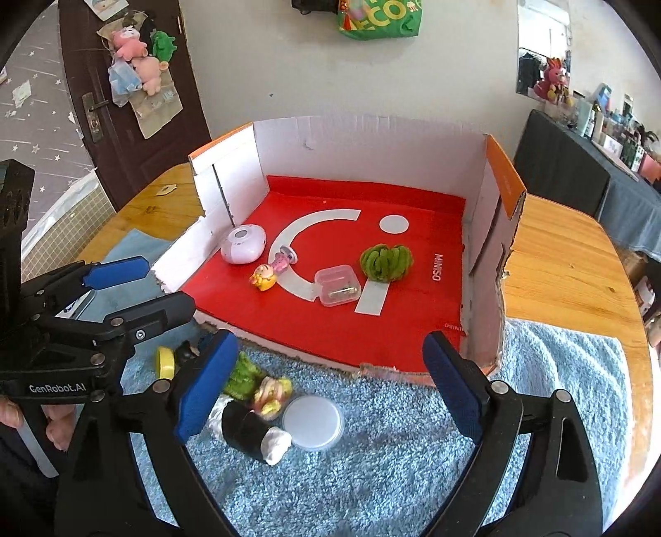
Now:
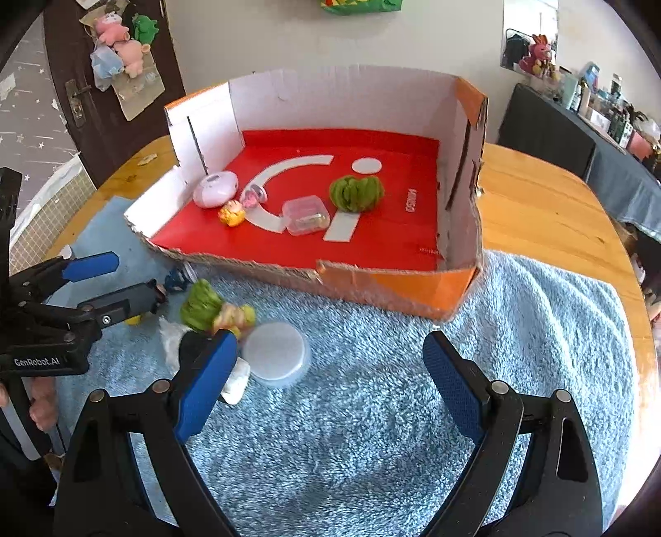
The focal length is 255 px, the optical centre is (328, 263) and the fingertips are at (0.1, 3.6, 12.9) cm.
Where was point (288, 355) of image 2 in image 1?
[324, 426]
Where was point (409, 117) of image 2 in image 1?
[436, 173]
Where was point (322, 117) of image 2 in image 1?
[348, 168]
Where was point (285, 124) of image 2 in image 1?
[311, 172]
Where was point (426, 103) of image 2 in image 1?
[454, 159]
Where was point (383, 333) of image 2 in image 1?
[408, 405]
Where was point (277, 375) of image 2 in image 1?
[315, 443]
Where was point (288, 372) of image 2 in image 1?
[325, 441]
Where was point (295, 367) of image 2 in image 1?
[331, 437]
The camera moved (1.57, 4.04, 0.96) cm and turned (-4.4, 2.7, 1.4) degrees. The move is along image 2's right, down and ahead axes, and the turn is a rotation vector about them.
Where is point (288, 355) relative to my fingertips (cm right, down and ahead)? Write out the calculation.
Same point in image 1: (324, 426)
Lens distortion: too large to triangulate
Depth by eye ≈ 13.1 cm
Right of the camera ≈ -2.2 cm
Down from the camera ≈ 5.0 cm
From the fingertips = (right, down, depth) − fingertips = (-2.2, 5.0, 13.1) − (0.1, 3.6, 12.9) = (-2.3, 1.4, 0.2) cm
Between the fingers? maybe
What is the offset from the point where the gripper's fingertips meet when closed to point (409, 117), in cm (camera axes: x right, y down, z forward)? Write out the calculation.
Same point in image 1: (436, 173)
Lens distortion: too large to triangulate
Depth by eye ≈ 23.2 cm
Right of the camera ≈ 8.7 cm
Down from the camera ≈ -15.7 cm
From the fingertips = (right, down, depth) − fingertips = (8.7, -15.7, 23.2) − (0.1, 3.6, 12.9) = (8.6, -19.3, 10.3) cm
Between the fingers? no
